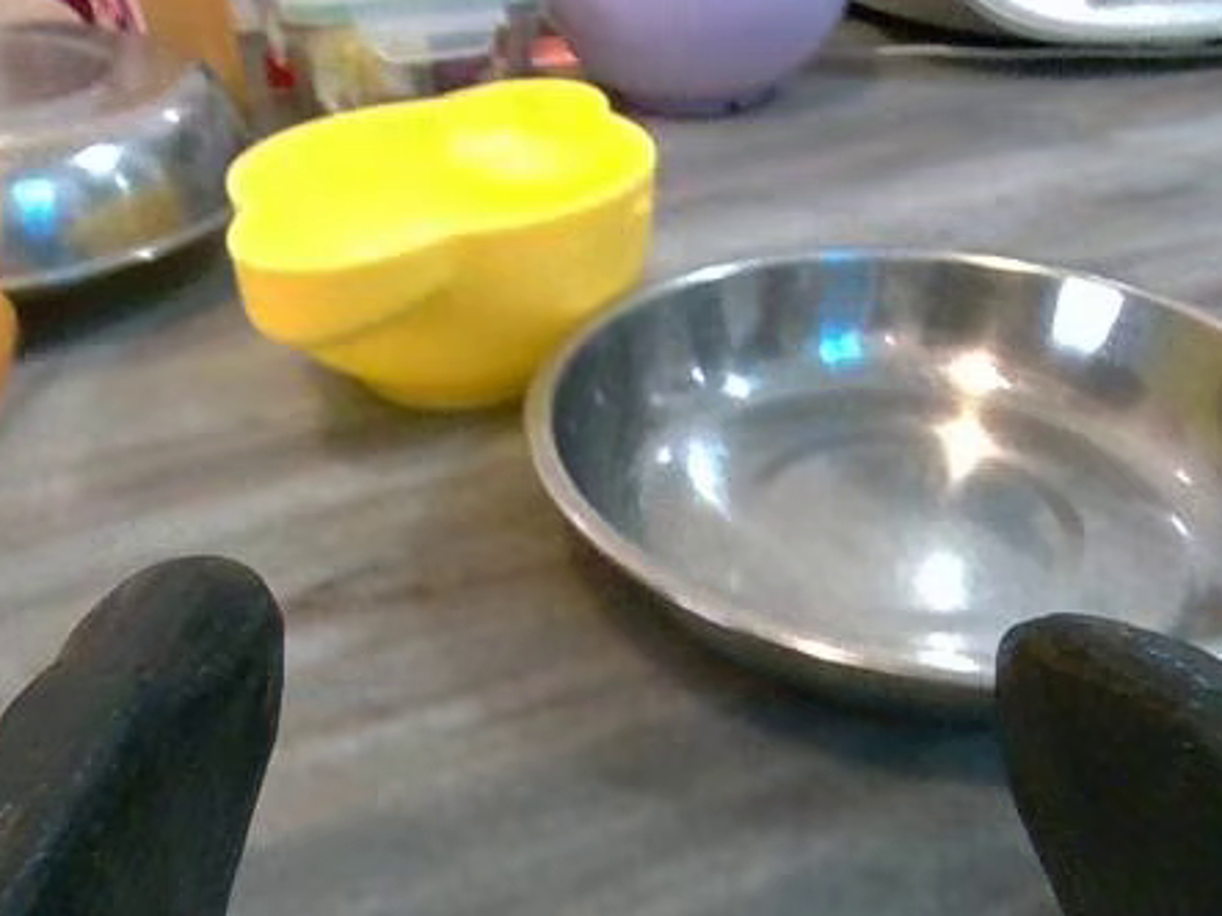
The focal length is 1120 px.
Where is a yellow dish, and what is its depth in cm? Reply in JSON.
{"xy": [423, 246], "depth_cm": 23.1}
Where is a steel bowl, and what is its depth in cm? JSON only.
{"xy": [864, 462], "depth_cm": 25.1}
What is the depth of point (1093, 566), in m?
0.22
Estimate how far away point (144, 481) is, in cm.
26.5
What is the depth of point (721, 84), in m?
0.47
